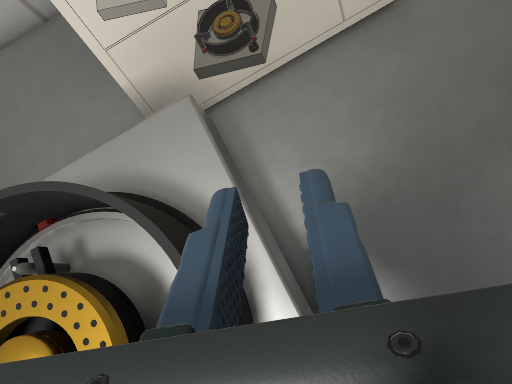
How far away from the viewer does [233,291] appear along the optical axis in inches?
4.33

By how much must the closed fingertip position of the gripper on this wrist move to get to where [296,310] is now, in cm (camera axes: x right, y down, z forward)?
(2.1, 7.7, 10.1)

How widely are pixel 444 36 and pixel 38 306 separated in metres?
0.390

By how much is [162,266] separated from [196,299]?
0.193 m

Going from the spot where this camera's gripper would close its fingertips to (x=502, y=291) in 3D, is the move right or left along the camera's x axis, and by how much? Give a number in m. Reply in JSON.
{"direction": "right", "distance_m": 0.032}

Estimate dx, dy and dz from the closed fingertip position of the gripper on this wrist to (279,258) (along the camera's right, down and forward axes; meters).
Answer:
(0.011, 0.048, 0.133)

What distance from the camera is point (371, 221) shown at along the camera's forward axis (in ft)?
1.072

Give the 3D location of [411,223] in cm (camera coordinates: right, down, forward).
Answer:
(13.4, 2.7, 32.0)

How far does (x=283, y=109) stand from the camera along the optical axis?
0.362 metres

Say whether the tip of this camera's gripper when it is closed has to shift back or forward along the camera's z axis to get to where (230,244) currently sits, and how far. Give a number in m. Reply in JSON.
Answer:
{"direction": "back", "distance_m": 0.032}

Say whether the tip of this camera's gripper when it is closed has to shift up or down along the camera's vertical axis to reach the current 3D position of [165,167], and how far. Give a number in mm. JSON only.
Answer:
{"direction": "up", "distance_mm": 22}

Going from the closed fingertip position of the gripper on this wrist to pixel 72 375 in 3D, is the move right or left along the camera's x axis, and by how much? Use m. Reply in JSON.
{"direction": "left", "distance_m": 0.039}

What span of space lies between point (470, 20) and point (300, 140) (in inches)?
7.50

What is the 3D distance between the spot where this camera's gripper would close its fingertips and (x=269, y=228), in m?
0.193

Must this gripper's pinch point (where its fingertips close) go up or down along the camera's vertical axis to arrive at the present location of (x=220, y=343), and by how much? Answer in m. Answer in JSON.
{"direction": "down", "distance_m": 0.023}

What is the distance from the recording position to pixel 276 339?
62 mm

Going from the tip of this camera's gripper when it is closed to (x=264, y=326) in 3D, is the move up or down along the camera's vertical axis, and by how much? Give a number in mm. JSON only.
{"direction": "down", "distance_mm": 20}

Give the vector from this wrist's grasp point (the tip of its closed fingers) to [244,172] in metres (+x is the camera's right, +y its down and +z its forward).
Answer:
(-0.018, -0.022, 0.205)

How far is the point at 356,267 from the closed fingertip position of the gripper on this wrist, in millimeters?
67

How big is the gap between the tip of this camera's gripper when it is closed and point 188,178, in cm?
14.7
